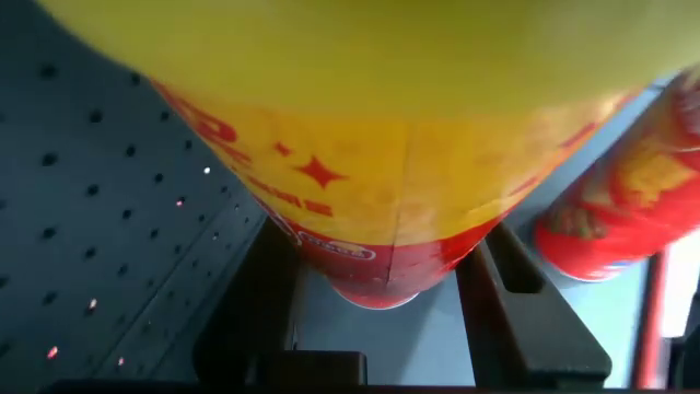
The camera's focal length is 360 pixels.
(1) For the spot at [505, 368] and the spot at [212, 280], whose distance to the camera is larger? Tell me briefly.
Solution: The spot at [212, 280].
(2) Tell me if the spot at [526, 350] is farther away than the spot at [553, 198]. Reply YES or NO.
Solution: NO
(3) Does the spot at [550, 189] appear deeper in the image than the spot at [241, 289]? Reply YES or NO.
Solution: YES
(4) From the camera, how far is the spot at [360, 334]? Answer in a sentence.
Solution: It's about 0.248 meters away.
(5) What's the 3D distance the spot at [526, 350] to the spot at [241, 289]? Answer in a sentence.
Solution: It's about 0.059 meters.
